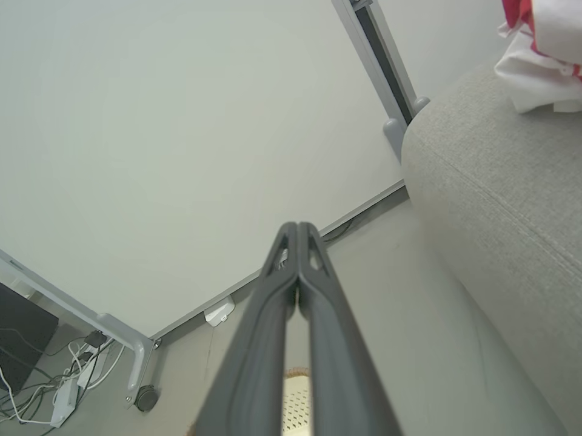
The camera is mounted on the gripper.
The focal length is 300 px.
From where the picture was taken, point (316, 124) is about 66.1 centimetres away.
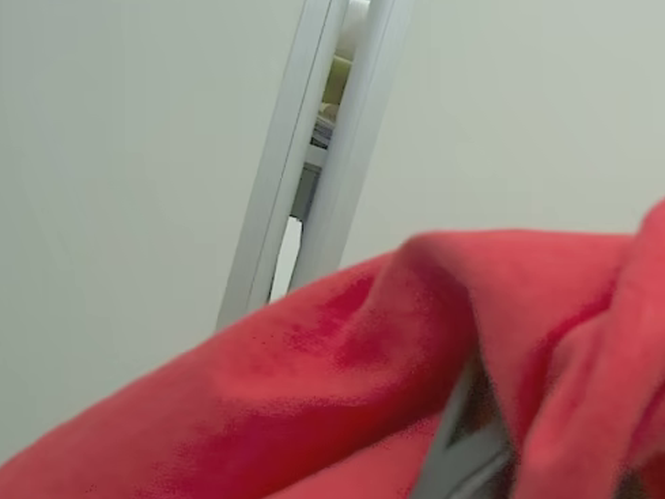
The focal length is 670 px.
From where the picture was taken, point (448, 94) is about 59.8 centimetres away.
